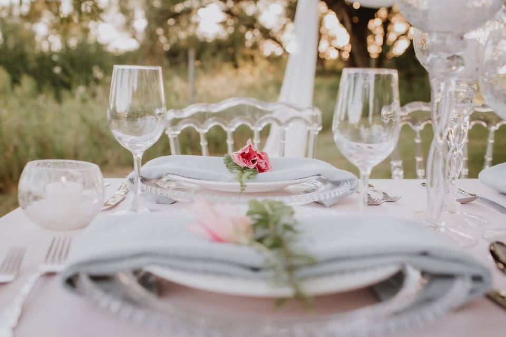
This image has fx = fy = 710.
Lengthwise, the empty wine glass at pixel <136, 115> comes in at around 199 millimetres.
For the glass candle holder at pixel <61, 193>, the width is 108 millimetres.
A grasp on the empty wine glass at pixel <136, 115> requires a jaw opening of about 79 millimetres.
